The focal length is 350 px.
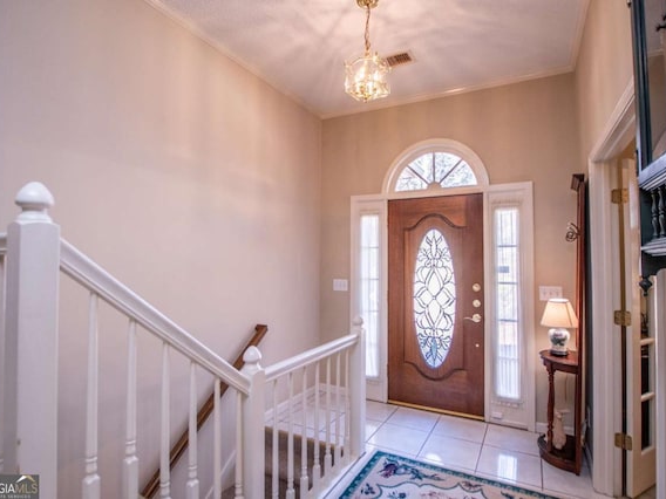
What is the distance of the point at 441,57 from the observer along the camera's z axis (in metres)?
2.92

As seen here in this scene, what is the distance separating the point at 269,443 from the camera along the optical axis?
292 centimetres

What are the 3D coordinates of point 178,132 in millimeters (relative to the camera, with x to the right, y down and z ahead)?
(-1084, -823, 2515)

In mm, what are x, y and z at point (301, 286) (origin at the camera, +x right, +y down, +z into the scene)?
(-331, 397, 3810)

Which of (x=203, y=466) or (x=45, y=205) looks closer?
(x=45, y=205)

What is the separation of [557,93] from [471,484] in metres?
3.19

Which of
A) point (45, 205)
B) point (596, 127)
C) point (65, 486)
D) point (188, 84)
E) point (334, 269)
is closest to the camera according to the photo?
point (45, 205)

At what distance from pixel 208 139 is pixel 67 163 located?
1.02m

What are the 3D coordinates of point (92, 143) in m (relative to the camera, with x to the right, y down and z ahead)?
(-1.36, -0.60, 2.02)

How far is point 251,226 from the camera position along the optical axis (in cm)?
316

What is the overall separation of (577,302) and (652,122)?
1.83 meters

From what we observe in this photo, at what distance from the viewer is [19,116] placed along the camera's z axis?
175 cm

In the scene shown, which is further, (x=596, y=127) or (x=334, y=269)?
(x=334, y=269)

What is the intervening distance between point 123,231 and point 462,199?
9.29 feet

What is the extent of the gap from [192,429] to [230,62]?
276cm

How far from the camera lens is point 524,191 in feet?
10.3

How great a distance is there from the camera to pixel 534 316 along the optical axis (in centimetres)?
305

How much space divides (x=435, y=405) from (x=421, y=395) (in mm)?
159

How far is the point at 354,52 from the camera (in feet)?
9.43

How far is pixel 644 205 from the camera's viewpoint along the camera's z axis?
42.6 inches

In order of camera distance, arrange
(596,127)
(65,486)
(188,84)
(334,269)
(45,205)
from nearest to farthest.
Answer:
(45,205)
(65,486)
(596,127)
(188,84)
(334,269)

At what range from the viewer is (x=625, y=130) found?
5.77 feet
